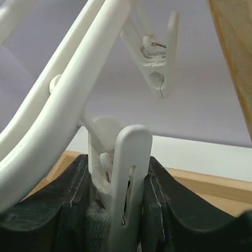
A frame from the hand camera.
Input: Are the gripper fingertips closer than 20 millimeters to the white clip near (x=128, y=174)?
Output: No.
